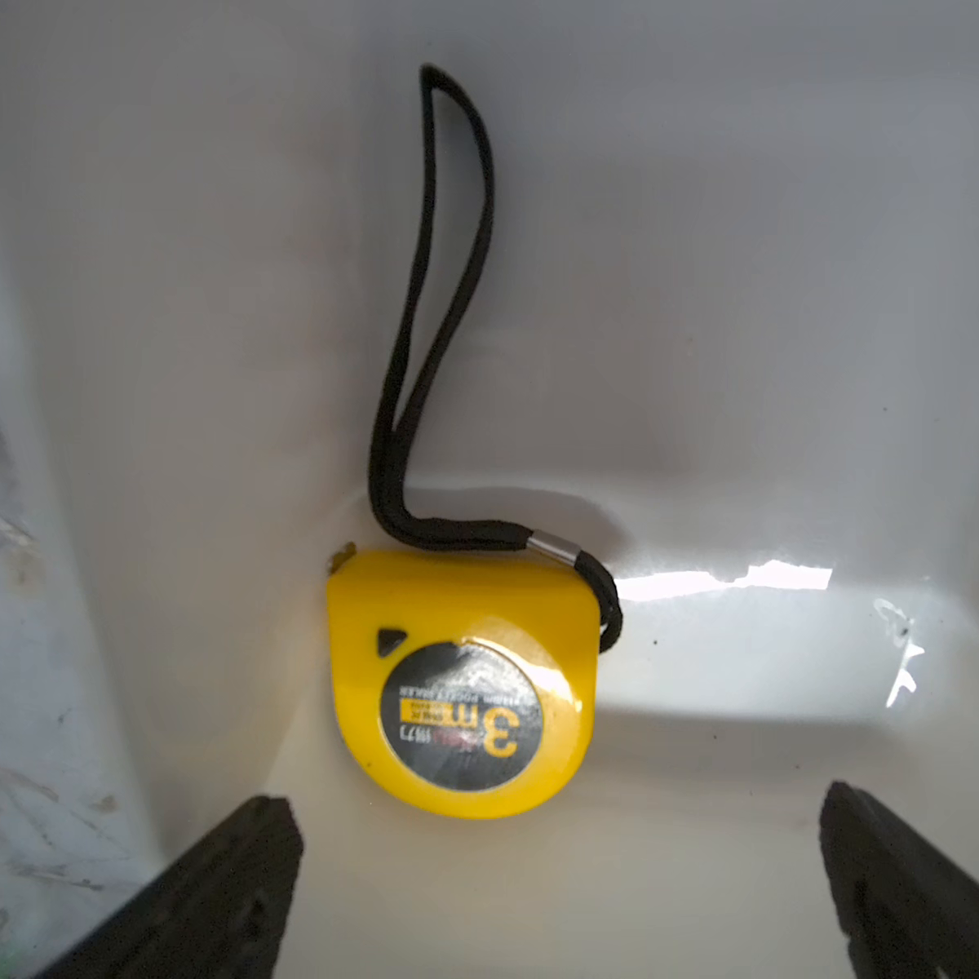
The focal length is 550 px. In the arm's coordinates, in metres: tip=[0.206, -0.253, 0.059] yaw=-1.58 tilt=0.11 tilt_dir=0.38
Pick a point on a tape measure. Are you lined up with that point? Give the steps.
Tape measure: pixel (467, 640)
Where the gripper would land: (564, 726)
Gap right in the picture ≈ -0.020 m
Gap up in the picture ≈ 0.018 m
Picture right, in the arm's axes = (cos(yaw), sin(yaw)) = (cos(-1.58), sin(-1.58)) = (-0.009, -1.000)
Picture up, in the arm's axes = (-sin(yaw), cos(yaw)) = (1.000, -0.009)
Move = gap right × picture right + gap up × picture up = -0.020 × (-0.009, -1.000) + 0.018 × (1.000, -0.009) = (0.018, 0.020) m
Goal = tip + move = (0.206, -0.253) + (0.018, 0.020) = (0.224, -0.233) m
Length of the move = √(0.018² + 0.020²) = 0.027 m
Lined up (within 0.02 m)? 0.027 ≥ 0.02, so no
